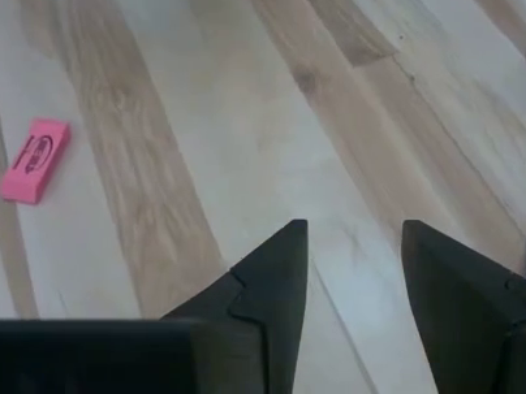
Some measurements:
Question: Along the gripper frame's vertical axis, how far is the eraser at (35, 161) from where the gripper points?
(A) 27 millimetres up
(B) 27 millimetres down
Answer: (B) 27 millimetres down

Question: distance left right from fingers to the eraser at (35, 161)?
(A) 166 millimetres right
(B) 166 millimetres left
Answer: (B) 166 millimetres left

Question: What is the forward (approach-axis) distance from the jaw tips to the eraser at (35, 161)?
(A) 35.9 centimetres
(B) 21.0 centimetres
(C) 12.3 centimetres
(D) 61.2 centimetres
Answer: (C) 12.3 centimetres

